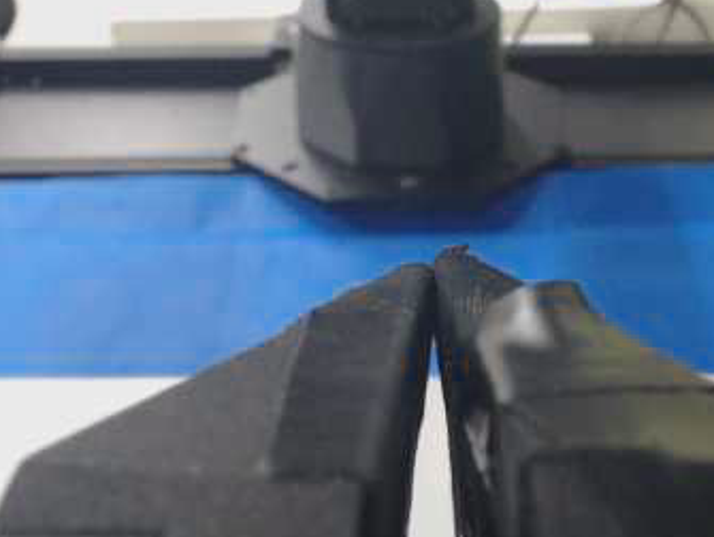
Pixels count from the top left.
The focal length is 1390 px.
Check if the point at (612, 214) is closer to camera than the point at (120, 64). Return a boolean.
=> True
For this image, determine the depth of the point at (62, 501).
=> The camera is 9 cm from the point at (62, 501).
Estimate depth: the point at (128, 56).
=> 95 cm or so.
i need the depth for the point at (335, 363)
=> Depth: 11 cm.
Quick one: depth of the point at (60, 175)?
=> About 82 cm from the camera.
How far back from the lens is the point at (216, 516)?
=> About 8 cm from the camera.
